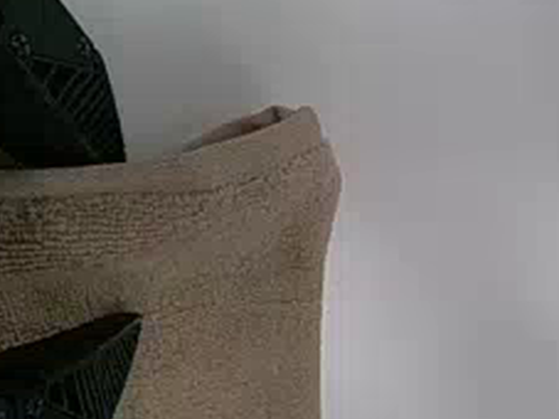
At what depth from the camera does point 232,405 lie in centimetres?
23.1

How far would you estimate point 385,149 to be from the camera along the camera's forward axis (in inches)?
9.73

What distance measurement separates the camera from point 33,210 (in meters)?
0.166

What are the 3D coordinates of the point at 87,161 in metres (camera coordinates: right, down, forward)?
(-0.056, -0.014, 0.165)

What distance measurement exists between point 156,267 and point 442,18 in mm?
165

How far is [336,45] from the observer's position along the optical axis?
215 millimetres

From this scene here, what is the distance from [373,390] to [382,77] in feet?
0.582

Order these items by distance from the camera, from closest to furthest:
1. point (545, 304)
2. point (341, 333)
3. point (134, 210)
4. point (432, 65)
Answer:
1. point (134, 210)
2. point (432, 65)
3. point (341, 333)
4. point (545, 304)

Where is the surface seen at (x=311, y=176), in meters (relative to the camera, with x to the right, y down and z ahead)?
(0.013, -0.013, 0.214)

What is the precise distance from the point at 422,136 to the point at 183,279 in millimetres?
134

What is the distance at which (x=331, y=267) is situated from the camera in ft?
0.826

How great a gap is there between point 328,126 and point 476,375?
238mm

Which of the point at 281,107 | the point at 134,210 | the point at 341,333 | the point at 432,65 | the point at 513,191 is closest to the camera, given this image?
the point at 134,210

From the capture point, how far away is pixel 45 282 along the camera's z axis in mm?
176

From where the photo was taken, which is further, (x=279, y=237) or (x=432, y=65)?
(x=432, y=65)

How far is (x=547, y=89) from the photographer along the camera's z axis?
300 millimetres

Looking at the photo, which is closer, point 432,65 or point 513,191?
point 432,65

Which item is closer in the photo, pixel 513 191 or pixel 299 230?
pixel 299 230

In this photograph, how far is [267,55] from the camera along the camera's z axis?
0.201 m

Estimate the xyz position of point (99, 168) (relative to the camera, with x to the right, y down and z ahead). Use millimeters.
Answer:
(-54, -12, 167)

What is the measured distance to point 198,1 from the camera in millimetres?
182

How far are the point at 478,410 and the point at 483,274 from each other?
128 mm

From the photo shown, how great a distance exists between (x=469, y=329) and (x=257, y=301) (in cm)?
17.9
